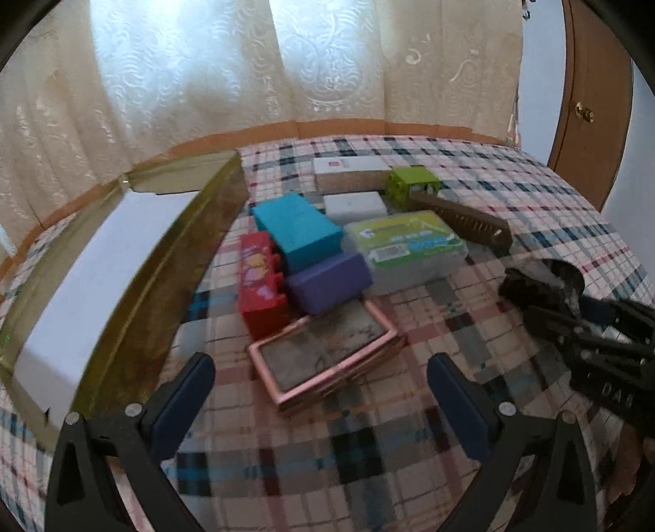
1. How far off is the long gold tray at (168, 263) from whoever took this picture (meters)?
Depth: 0.135 meters.
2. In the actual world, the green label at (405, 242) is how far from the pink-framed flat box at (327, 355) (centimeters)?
Roughly 8.8 centimeters.
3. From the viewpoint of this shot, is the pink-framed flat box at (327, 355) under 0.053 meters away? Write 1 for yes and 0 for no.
0
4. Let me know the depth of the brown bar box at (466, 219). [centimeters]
Roughly 18.8 centimeters from the viewpoint.
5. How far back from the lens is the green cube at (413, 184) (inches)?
I'd estimate 8.3 inches.
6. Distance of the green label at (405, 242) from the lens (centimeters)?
About 15.9 centimeters.
